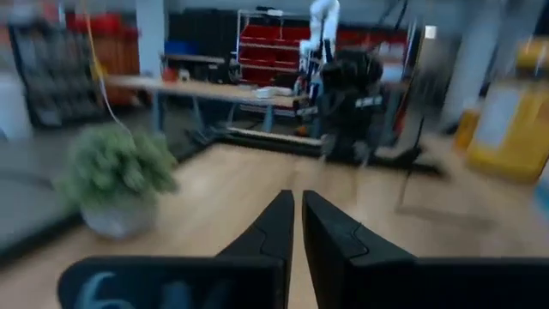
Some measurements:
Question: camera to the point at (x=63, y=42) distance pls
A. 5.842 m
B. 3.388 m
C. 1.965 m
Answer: B.

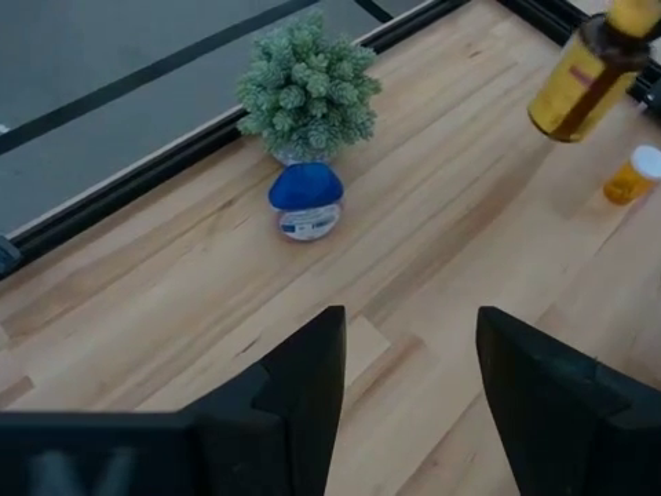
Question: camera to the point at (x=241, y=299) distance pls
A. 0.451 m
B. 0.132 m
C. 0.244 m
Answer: A.

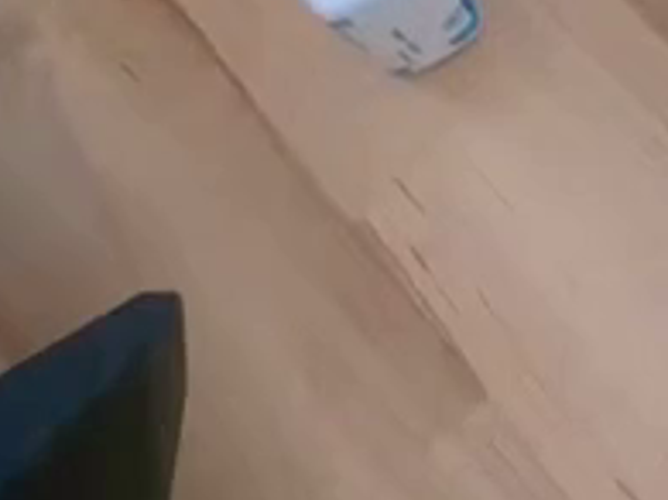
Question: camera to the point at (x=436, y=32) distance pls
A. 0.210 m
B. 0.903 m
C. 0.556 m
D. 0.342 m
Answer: D.

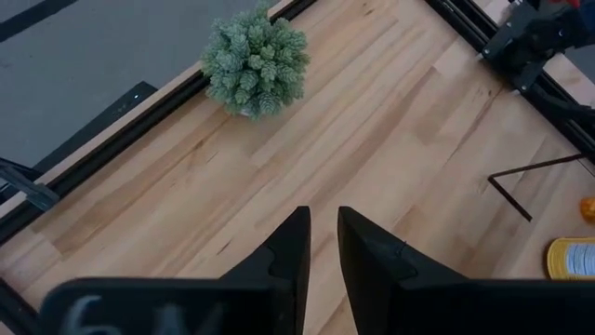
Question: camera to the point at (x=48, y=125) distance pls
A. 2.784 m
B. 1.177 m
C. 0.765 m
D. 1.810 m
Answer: B.

